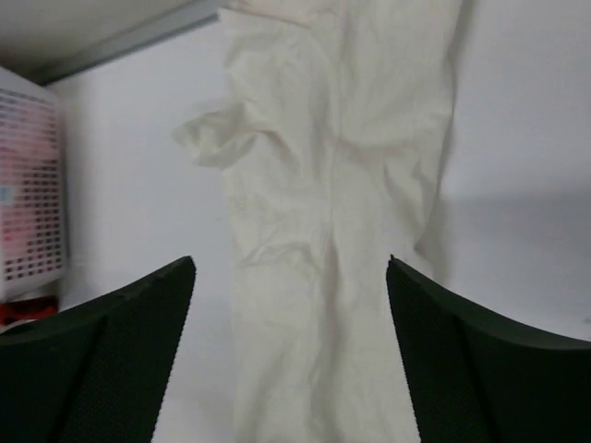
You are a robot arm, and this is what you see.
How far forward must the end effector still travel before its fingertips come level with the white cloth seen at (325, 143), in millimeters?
184 millimeters
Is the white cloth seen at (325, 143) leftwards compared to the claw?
Nope
